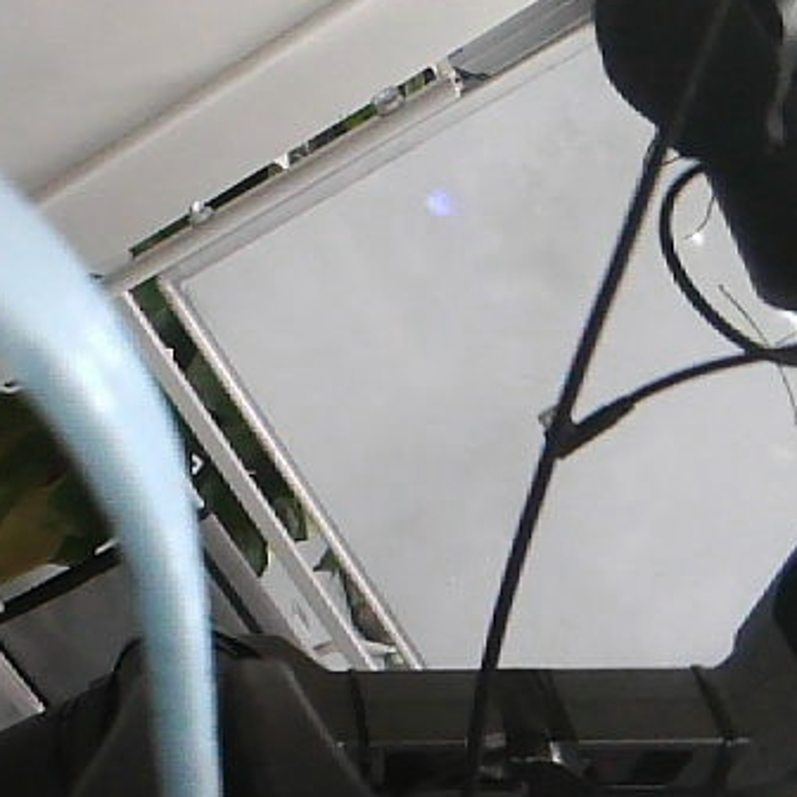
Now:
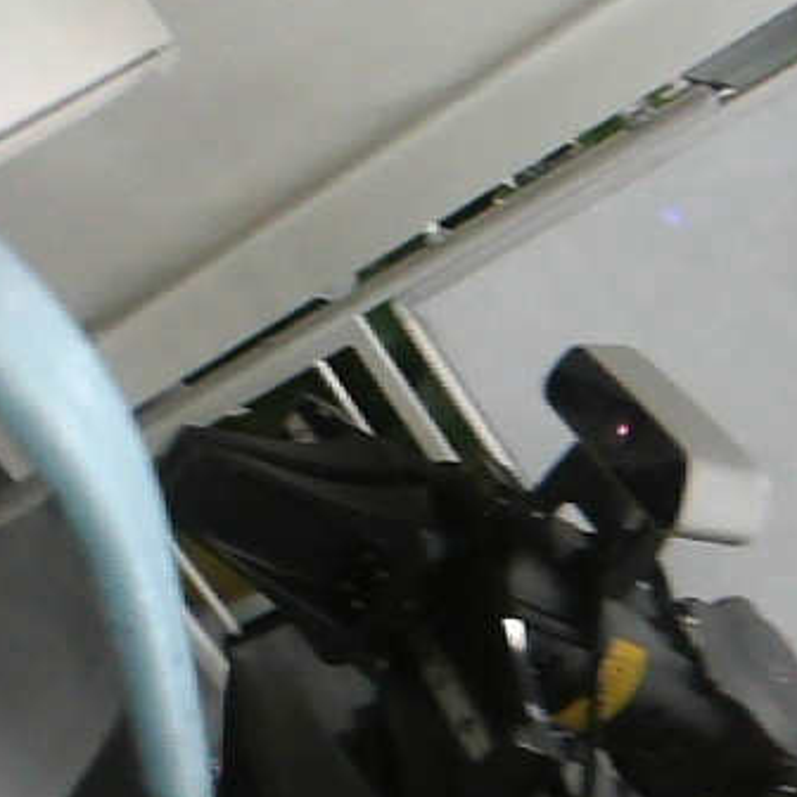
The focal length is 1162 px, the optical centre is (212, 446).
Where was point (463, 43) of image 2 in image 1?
[230, 23]
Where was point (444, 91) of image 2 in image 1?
[212, 70]
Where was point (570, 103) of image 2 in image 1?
[332, 88]
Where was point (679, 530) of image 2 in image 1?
moved
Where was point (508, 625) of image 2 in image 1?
moved
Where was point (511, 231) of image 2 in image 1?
[276, 209]
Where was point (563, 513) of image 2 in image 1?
moved
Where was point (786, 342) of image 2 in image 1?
[525, 323]
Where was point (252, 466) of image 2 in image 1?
moved
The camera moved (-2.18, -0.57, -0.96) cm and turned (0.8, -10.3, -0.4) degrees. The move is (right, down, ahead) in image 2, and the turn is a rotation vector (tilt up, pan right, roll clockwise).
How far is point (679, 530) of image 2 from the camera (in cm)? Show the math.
Match in image 1: it moved, so can't triangulate
Depth by eye ≈ 31.1 cm
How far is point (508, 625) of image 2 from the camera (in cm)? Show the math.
Match in image 1: it moved, so can't triangulate
Depth by eye ≈ 32.3 cm
